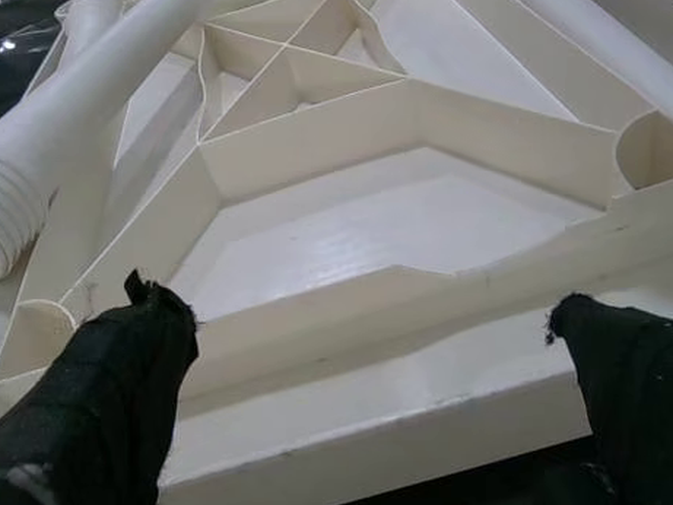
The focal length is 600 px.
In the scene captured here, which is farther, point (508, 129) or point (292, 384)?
point (508, 129)

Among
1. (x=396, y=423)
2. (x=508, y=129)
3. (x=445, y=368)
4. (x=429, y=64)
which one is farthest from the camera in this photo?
(x=429, y=64)

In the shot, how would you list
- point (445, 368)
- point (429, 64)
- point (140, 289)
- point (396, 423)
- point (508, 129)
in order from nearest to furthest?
1. point (140, 289)
2. point (396, 423)
3. point (445, 368)
4. point (508, 129)
5. point (429, 64)

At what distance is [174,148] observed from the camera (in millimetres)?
339

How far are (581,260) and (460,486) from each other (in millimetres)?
81

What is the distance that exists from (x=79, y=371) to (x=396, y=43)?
1.061 feet

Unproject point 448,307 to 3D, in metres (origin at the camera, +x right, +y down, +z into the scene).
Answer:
(0.037, 0.018, 0.195)

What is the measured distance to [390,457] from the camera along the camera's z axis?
0.506ft

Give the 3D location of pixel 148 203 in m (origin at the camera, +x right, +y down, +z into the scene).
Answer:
(-0.082, -0.021, 0.259)

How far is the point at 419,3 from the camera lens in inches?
15.41

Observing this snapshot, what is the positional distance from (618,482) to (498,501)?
0.08m

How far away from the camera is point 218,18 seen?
1.312 feet

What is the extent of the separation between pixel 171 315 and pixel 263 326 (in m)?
0.10

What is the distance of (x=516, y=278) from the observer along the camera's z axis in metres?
0.19

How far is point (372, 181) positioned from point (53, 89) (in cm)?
15.9

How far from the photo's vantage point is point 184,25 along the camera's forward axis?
37.8cm

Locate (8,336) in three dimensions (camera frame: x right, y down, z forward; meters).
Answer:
(-0.114, 0.029, 0.208)

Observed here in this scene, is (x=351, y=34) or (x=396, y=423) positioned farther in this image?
(x=351, y=34)

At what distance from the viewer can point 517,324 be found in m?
0.19

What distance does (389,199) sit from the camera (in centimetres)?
26.6

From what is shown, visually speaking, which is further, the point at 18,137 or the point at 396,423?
the point at 18,137

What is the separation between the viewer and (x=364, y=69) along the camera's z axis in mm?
293

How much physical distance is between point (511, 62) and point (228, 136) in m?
0.15
